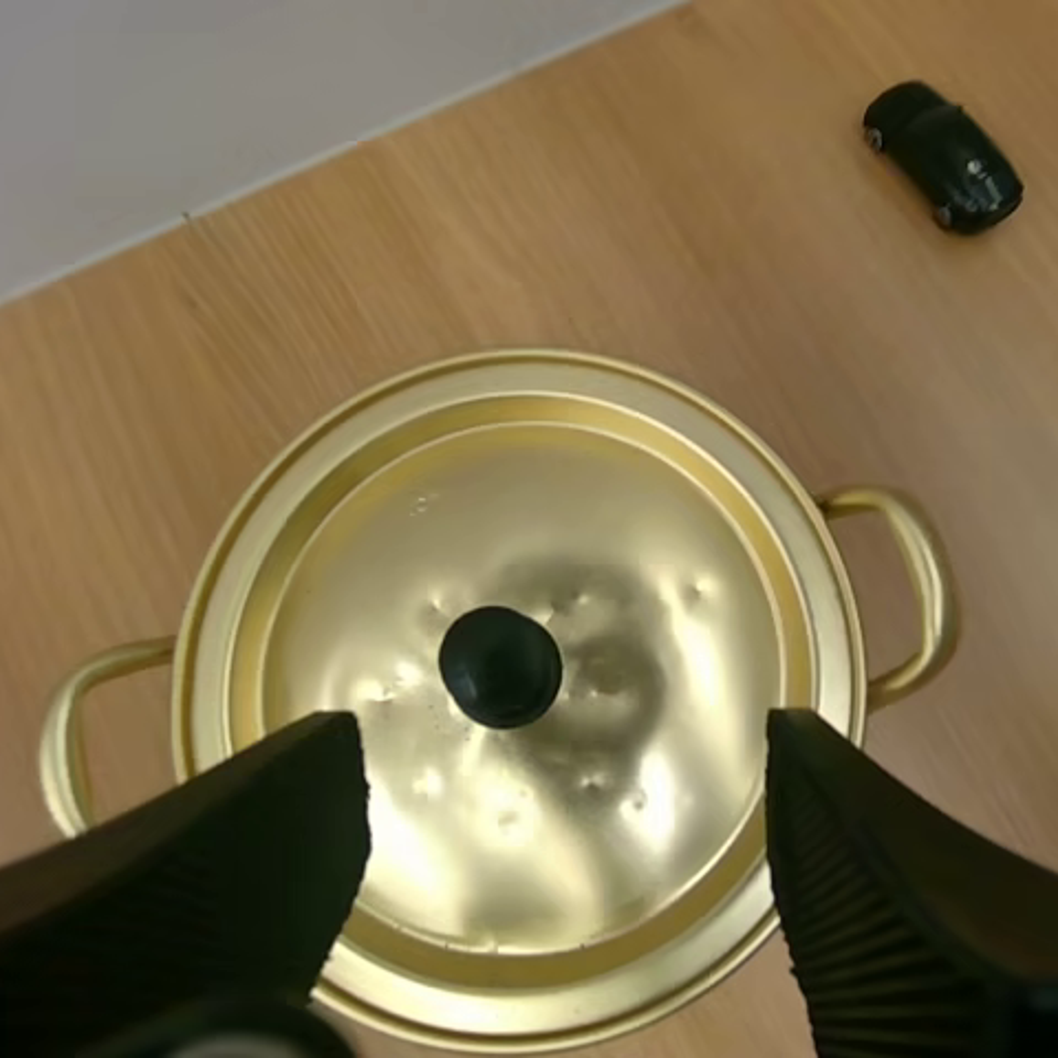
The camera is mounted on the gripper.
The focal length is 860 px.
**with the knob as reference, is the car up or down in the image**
Up.

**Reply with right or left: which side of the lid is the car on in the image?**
Right.

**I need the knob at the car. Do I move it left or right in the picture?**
Right.

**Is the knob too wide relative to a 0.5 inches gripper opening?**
Yes.

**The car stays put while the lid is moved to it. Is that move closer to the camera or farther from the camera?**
Farther.

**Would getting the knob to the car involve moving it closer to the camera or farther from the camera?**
Farther.

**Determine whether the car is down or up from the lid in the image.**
Up.

